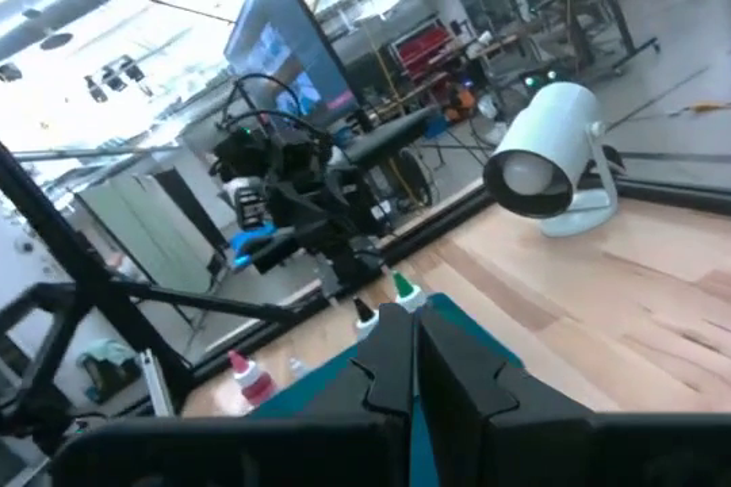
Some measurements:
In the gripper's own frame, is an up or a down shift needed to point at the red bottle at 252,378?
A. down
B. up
A.
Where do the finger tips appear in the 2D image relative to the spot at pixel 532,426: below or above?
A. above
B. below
A.
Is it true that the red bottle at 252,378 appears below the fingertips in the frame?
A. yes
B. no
A.
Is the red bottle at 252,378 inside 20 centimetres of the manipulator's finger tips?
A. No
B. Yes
A.
